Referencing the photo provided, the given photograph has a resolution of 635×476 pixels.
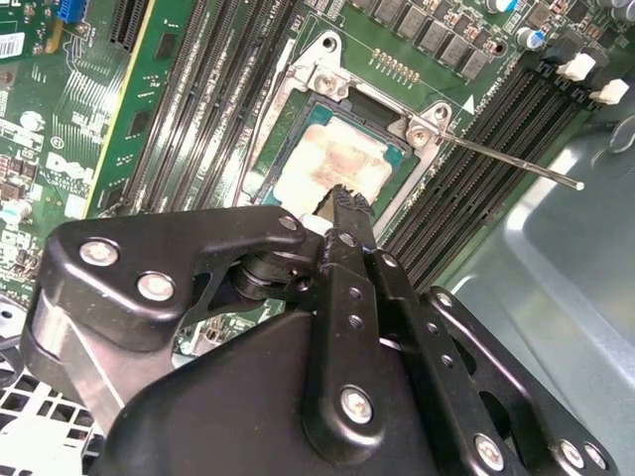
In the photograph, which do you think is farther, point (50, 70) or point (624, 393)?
point (50, 70)

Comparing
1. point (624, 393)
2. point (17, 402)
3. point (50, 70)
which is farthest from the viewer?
point (17, 402)

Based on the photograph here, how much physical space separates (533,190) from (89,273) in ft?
0.638

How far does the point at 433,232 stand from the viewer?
199 millimetres

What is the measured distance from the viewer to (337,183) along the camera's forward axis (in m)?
0.175

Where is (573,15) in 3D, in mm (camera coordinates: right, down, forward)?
(101, -87, 152)

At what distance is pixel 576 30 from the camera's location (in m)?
0.155

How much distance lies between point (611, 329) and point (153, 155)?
189 millimetres

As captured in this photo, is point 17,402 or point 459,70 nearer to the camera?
point 459,70

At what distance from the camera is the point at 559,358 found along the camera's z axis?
14.9cm

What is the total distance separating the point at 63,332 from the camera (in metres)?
0.066

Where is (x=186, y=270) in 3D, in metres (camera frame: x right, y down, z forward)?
(-0.025, 0.007, 0.076)

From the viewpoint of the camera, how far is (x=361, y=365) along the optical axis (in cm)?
7.0

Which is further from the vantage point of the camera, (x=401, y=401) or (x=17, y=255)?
(x=17, y=255)

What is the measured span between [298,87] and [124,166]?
7.6 cm

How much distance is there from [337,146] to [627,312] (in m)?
0.123

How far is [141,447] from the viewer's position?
0.154 ft

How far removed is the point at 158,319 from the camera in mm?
64

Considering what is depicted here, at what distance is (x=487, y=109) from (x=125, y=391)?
170 millimetres

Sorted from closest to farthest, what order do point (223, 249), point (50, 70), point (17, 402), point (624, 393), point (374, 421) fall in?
point (374, 421), point (223, 249), point (624, 393), point (50, 70), point (17, 402)

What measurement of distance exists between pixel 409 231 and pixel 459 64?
0.260ft

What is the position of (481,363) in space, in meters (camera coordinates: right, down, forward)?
(0.044, 0.034, 0.104)

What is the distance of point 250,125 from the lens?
0.542 feet
